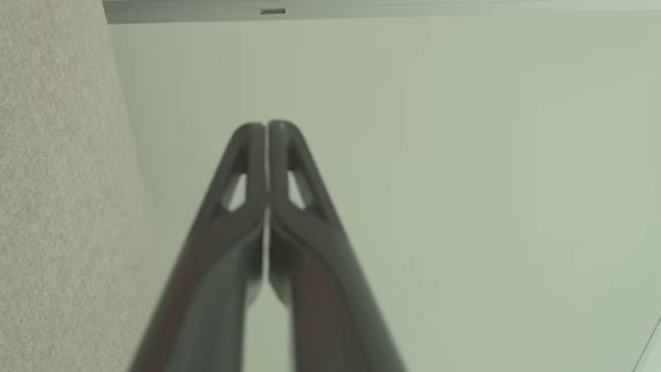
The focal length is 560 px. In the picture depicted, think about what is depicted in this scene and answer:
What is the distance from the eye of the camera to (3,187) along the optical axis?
9.55 inches

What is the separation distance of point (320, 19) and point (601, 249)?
0.587 meters

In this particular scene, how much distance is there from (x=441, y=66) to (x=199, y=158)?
387 millimetres

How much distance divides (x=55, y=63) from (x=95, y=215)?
4.44 inches

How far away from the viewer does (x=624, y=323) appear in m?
1.055

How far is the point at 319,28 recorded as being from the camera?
70.9 cm

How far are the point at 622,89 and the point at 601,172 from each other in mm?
136

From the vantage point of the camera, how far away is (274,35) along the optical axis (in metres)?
0.717

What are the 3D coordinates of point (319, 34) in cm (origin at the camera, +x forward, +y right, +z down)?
(71.5, -1.3, -20.1)

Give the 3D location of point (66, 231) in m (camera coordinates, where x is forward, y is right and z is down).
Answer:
(0.311, -0.155, 0.028)

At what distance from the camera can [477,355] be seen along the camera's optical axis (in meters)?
1.105

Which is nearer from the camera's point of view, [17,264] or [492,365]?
[17,264]

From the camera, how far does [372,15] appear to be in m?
0.692

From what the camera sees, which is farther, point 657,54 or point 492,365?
point 492,365

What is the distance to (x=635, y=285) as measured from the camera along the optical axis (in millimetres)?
996

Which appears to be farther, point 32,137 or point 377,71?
point 377,71

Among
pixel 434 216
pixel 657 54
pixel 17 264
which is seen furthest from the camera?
pixel 434 216

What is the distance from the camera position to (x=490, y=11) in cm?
68.9

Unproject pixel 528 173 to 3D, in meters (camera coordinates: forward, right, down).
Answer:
(0.849, 0.284, -0.021)

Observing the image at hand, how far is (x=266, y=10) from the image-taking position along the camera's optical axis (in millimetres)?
691

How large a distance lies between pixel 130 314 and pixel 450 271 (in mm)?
646

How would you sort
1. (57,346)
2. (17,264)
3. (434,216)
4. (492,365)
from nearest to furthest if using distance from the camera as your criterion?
(17,264) < (57,346) < (434,216) < (492,365)

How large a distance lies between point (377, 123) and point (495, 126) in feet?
0.526
